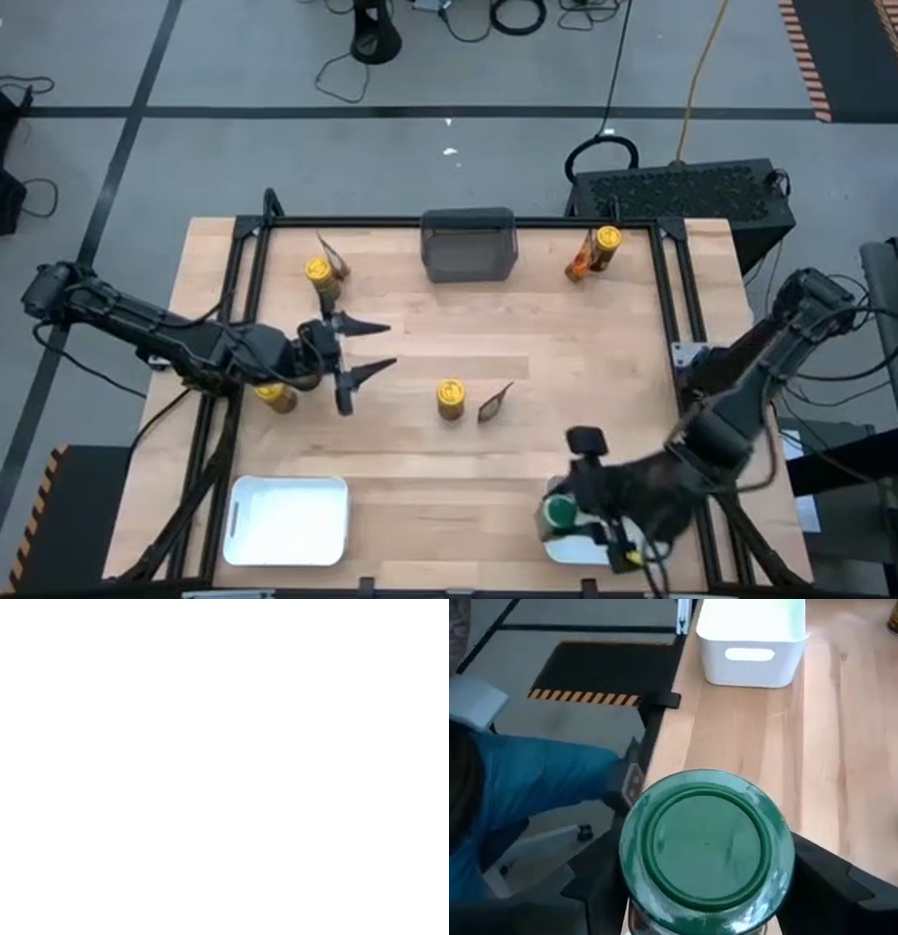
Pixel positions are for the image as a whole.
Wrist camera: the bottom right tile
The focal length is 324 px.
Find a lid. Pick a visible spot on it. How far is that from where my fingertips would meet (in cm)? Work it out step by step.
Where the fingertips would meet: pixel (699, 835), depth: about 10.9 cm
Lid: pixel (706, 845), depth: about 7.8 cm
Ahead = object depth - fingertip depth = 7.8 - 10.9 = -3.1 cm
Right of the fingertips: about -0.1 cm
Down from the fingertips: about -0.3 cm
Distance = sqrt(ahead^2 + right^2 + down^2) = sqrt((-3.1)^2 + (-0.1)^2 + (-0.3)^2) = 3.1 cm
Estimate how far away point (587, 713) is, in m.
1.576
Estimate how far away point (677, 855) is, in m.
0.077
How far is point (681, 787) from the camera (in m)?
0.086
